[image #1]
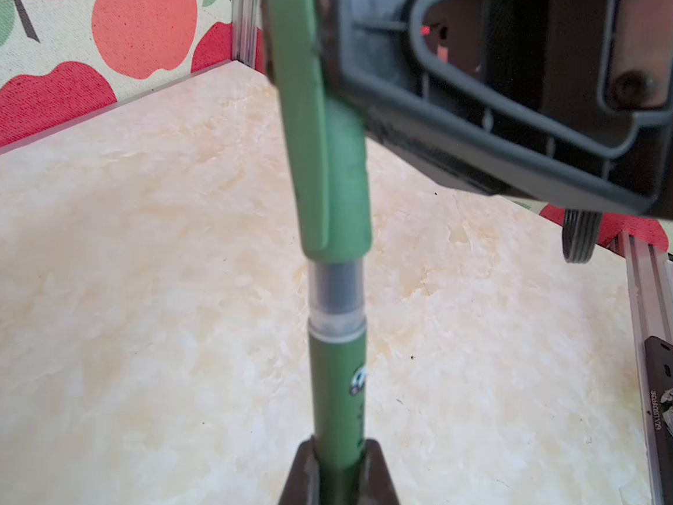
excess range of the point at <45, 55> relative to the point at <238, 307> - 9.2 centimetres
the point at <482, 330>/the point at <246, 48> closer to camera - the point at <482, 330>
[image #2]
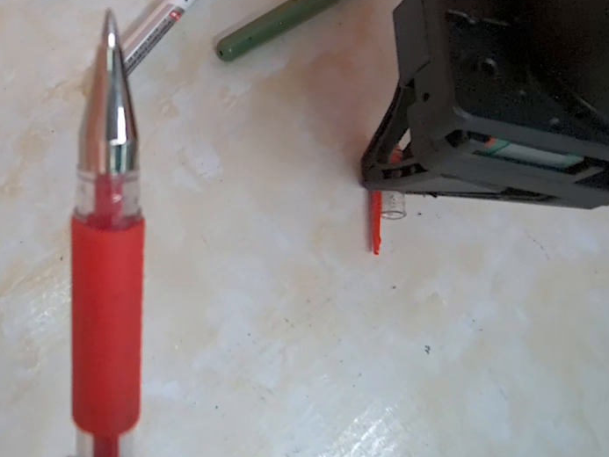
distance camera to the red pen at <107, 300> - 7.9 centimetres
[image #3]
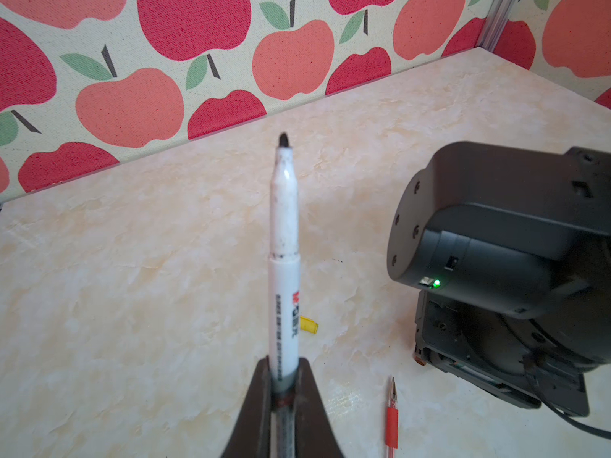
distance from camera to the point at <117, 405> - 26.5 centimetres
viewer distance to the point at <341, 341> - 30.4 centimetres
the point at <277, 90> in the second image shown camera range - 27.7 centimetres
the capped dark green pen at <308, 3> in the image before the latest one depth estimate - 28.3 centimetres
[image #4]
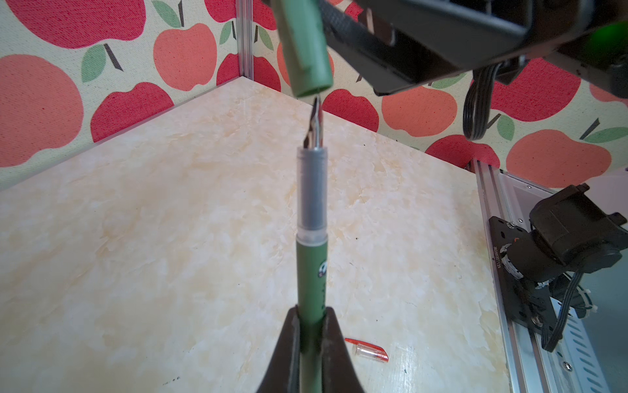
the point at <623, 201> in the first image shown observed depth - 8.2 centimetres
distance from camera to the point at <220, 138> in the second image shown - 25.8 centimetres
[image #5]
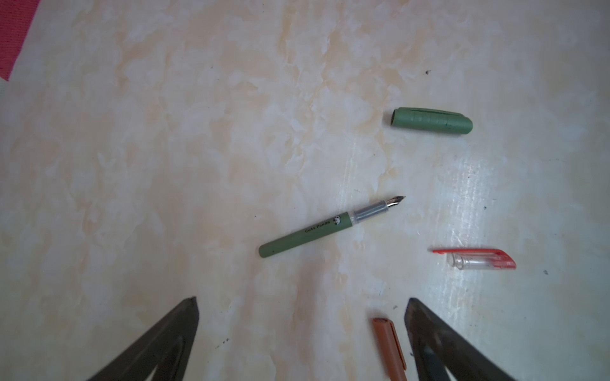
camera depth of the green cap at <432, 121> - 17.1 centimetres
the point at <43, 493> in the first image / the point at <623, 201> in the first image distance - 33.3 centimetres
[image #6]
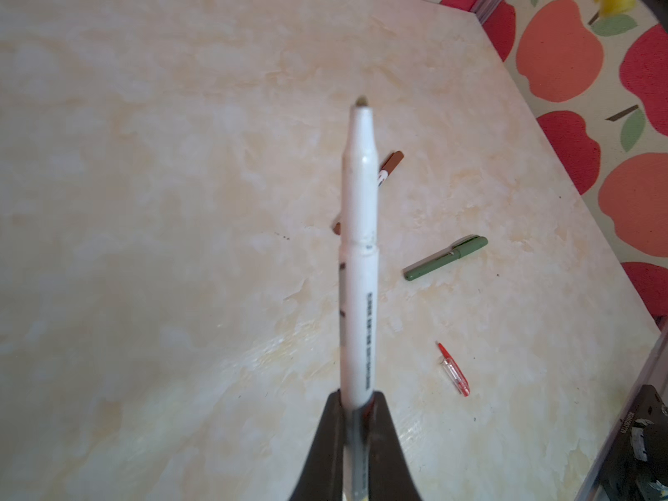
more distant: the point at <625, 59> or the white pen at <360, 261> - the point at <625, 59>
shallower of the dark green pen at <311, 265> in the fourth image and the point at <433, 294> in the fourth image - the dark green pen at <311, 265> in the fourth image
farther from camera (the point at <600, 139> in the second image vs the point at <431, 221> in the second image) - the point at <431, 221> in the second image
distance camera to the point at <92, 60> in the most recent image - 24.8 centimetres
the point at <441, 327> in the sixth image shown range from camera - 29.2 centimetres
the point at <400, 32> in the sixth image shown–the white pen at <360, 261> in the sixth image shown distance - 52.3 centimetres
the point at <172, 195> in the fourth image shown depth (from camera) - 35.5 centimetres
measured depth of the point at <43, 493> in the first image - 25.2 centimetres
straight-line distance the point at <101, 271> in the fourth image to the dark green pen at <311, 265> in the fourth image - 32.3 centimetres
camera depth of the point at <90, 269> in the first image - 36.1 centimetres
